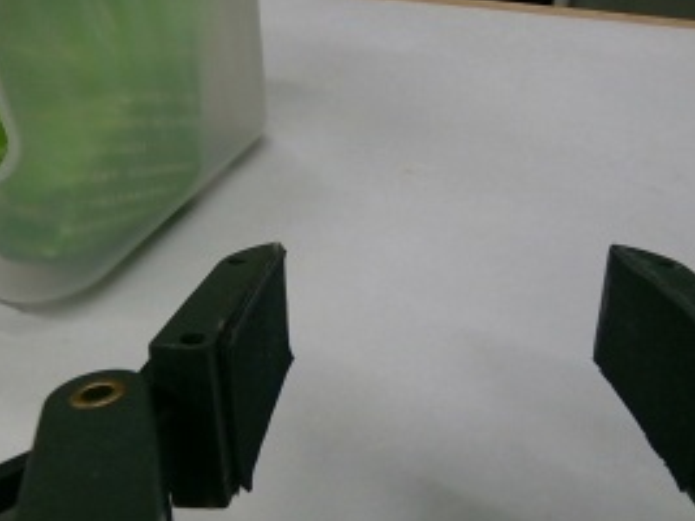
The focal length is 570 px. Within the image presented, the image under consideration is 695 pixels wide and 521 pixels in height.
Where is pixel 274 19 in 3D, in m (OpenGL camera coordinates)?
(-0.046, 0.155, -0.369)

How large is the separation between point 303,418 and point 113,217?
0.282ft

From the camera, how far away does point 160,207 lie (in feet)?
0.641

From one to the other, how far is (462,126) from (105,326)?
0.541ft

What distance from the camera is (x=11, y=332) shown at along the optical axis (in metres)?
0.175

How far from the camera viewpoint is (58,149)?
152mm

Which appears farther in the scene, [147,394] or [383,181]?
[383,181]

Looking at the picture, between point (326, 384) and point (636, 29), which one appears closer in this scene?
point (326, 384)

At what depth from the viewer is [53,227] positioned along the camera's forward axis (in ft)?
0.528

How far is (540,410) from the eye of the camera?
138mm

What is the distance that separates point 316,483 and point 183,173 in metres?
0.119

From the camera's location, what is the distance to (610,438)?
0.131 metres

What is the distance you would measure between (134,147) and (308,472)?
0.358 feet

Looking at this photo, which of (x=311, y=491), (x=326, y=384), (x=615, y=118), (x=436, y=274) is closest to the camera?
(x=311, y=491)

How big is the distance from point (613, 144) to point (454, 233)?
9.2cm

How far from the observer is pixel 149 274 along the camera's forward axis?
19.0cm

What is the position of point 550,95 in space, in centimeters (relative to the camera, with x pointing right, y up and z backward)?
(9.9, 8.0, -26.7)

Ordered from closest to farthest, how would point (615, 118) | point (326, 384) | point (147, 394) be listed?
point (147, 394)
point (326, 384)
point (615, 118)

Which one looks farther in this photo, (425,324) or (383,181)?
(383,181)

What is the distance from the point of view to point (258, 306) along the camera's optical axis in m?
0.086

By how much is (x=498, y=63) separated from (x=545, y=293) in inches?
6.82

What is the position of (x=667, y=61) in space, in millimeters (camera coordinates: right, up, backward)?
(171, 106, -288)

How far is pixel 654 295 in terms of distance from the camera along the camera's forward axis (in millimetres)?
80
